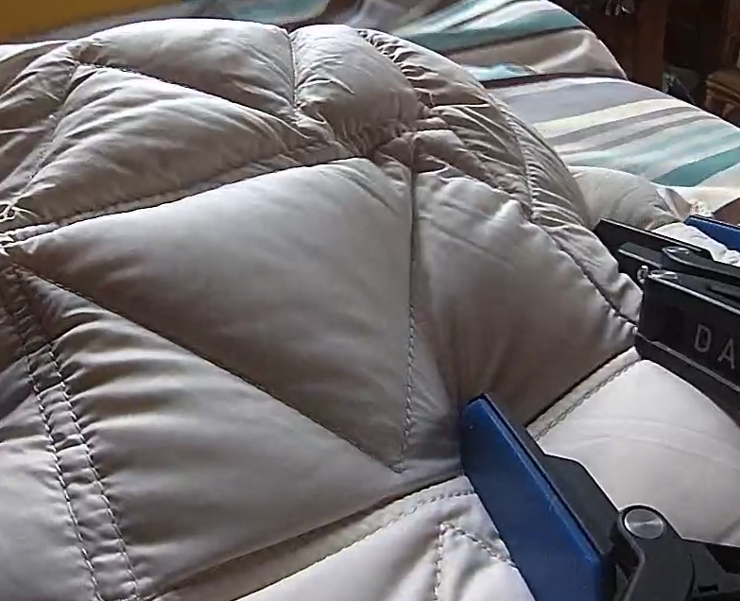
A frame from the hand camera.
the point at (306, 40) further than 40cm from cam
Nope

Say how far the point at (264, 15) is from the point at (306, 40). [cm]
74.0cm or so.

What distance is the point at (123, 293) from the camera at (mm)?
I'd say 101mm.

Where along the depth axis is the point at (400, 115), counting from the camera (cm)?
Somewhere near 14.6cm.

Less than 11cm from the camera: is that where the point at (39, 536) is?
Yep

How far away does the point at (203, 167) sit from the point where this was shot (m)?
Looks like 0.124m.

